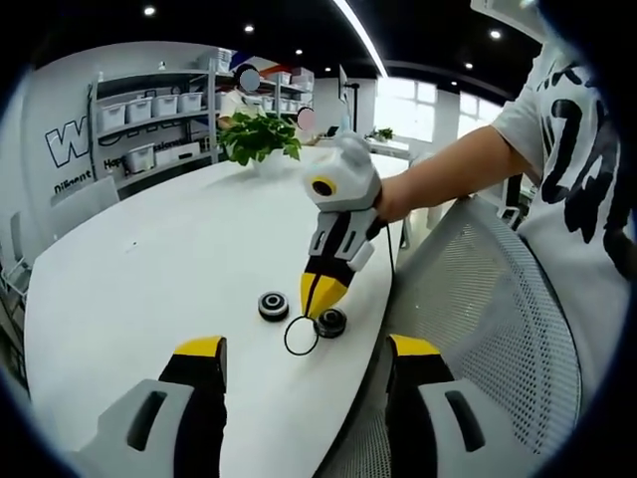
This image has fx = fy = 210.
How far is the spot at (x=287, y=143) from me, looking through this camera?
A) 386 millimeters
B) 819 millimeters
B
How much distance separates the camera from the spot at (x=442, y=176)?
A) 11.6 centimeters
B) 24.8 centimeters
B
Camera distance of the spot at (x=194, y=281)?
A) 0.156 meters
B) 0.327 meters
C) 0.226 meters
B
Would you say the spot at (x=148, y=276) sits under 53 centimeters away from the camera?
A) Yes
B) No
A
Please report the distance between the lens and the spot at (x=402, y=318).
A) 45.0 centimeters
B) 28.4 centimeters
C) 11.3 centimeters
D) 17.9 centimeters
B
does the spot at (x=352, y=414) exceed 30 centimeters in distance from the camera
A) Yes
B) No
B
